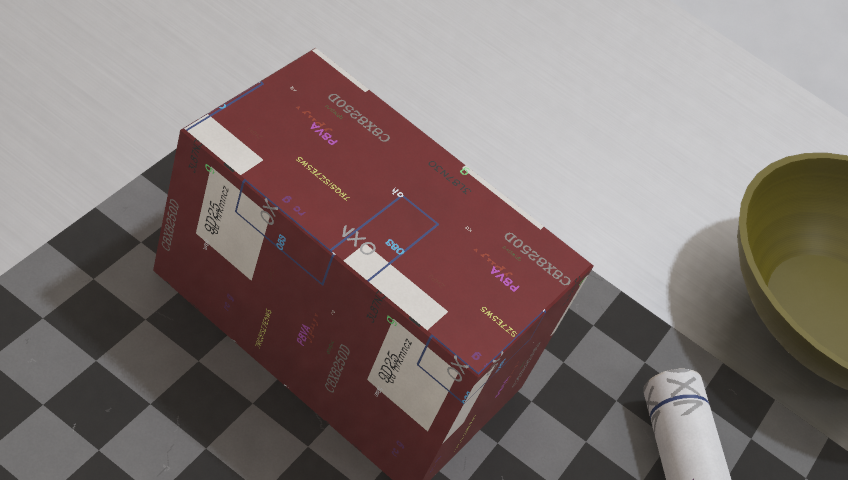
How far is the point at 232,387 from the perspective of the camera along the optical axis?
0.432 meters

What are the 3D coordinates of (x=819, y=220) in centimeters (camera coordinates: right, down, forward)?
(16.3, -0.8, 54.4)

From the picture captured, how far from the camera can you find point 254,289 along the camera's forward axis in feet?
1.375

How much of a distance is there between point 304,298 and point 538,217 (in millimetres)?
144

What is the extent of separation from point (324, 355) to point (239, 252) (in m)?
0.042

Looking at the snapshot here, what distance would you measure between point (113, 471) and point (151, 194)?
0.371 feet

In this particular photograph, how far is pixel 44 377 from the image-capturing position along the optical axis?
0.415m

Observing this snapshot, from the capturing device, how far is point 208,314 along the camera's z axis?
0.444m

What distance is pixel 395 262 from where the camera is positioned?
0.389 metres

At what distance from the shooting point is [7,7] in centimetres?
51.4

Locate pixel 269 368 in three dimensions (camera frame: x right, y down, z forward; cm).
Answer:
(-5.1, 4.3, 43.7)

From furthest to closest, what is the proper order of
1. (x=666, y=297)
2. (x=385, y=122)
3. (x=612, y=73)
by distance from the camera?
(x=612, y=73)
(x=666, y=297)
(x=385, y=122)

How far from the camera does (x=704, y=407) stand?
1.490ft

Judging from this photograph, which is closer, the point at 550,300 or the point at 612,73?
the point at 550,300

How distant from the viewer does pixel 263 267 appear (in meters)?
0.410

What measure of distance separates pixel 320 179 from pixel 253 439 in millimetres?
88

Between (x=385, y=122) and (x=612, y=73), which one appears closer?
(x=385, y=122)

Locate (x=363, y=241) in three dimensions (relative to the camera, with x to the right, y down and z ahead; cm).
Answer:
(-1.8, 0.0, 39.1)

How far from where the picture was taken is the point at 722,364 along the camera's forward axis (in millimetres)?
497

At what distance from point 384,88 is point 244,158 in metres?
0.154

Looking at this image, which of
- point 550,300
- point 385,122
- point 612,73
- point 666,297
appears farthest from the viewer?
point 612,73

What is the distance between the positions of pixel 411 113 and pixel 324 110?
120mm

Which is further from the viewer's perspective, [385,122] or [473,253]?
[385,122]
